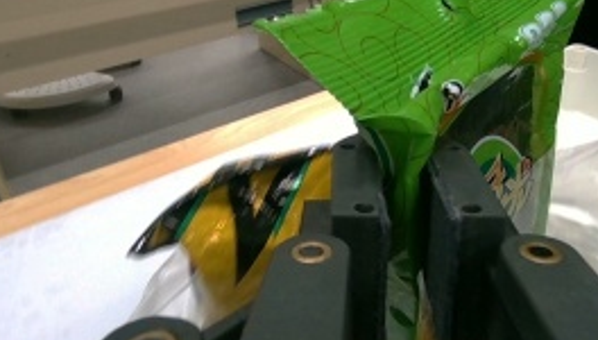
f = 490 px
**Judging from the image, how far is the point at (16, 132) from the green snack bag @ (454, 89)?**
196.4 cm

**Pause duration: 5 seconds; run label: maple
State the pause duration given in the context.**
5 seconds

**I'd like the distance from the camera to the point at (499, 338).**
7.3 cm

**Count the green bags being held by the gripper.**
One

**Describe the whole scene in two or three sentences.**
Two dark gripper jaws hold a bright green packet by its crumpled middle. A yellow and black package lies behind them on a white surface with a wood-coloured edge. Further back there is a grey floor and a pale object resting on it.

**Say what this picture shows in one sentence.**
A dark gripper is pinching a shiny green bag above a white-topped table, with a yellow and black package beside it.

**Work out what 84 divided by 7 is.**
84 divided by 7 is 12.

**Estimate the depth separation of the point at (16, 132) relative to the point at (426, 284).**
168.7 cm

